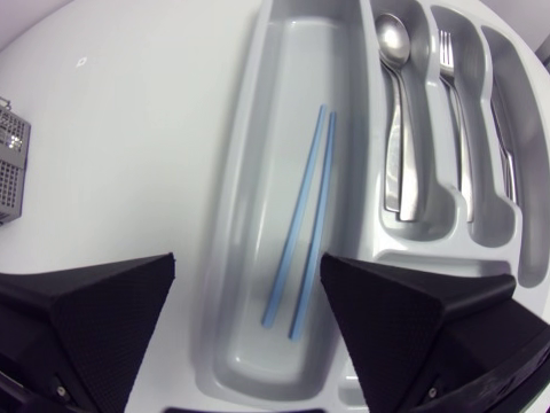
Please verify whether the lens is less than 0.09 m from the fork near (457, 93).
no
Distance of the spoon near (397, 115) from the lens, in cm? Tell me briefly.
In camera coordinates, the spoon near (397, 115) has a depth of 19 cm.
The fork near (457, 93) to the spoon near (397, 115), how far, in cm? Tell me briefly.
Straight-line distance, the fork near (457, 93) to the spoon near (397, 115): 9 cm.
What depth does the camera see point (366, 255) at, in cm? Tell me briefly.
The estimated depth of point (366, 255) from the camera is 14 cm.
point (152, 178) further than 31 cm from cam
no
